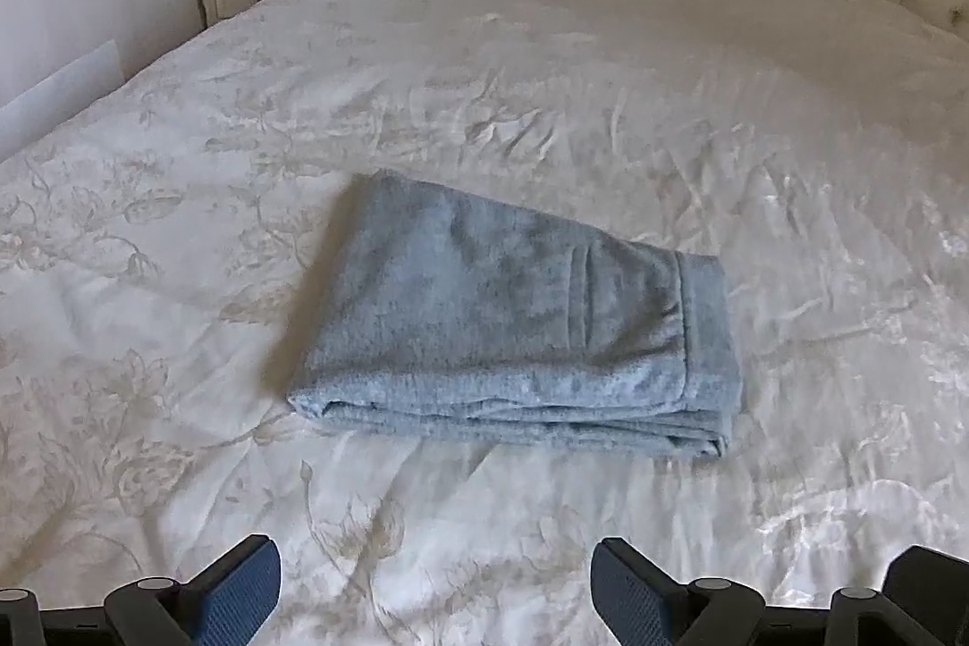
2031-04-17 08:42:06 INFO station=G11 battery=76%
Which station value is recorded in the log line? The recorded station value is G11.
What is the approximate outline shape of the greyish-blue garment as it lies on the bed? Roughly a trapezoid
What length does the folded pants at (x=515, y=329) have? approx. 30.6 cm
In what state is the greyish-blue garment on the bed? Neatly folded
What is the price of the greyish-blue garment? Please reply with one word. Unknown
